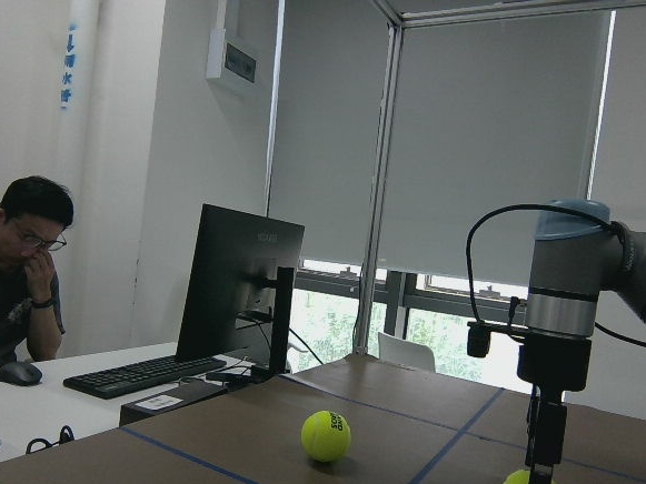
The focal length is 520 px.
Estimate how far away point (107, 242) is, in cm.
234.8
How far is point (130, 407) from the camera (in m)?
0.915
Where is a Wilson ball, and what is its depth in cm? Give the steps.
Pixel: (326, 437)
Edges: (325, 411), (325, 462)
Size in the image = 462 - 411 = 51 px
Real size ≈ 6.6 cm
Distance from the camera = focal length * real size / size in the image = 520 * 6.6 / 51 = 67.3 cm
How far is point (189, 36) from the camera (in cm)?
239.8
